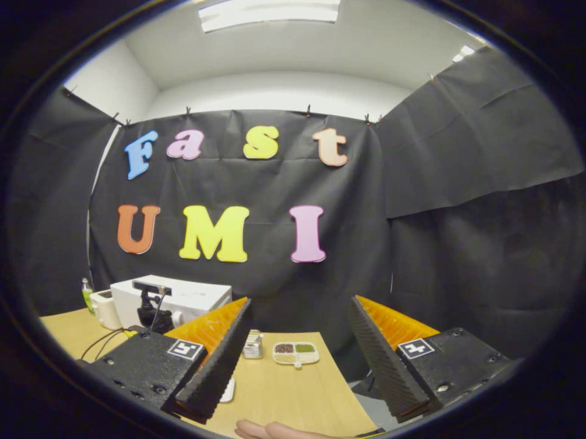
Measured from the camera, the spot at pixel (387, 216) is 963 millimeters away.
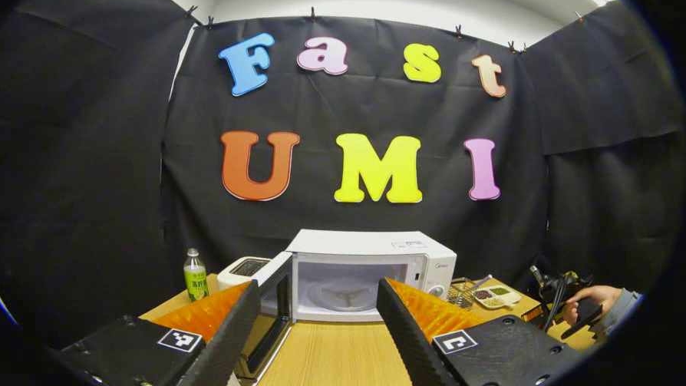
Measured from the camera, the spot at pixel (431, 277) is 508 millimeters away.
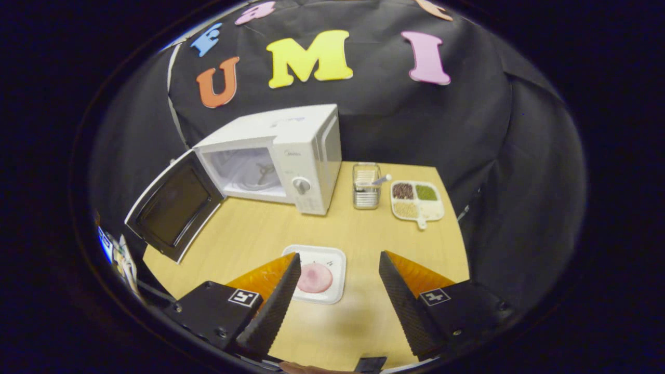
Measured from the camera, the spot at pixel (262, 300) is 68 millimeters away.
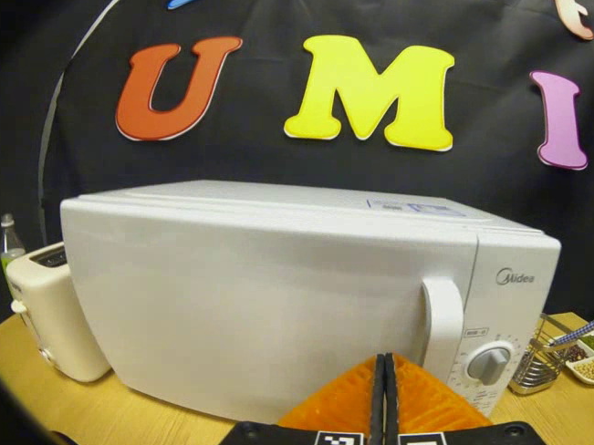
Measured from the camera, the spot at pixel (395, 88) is 516 millimeters away.
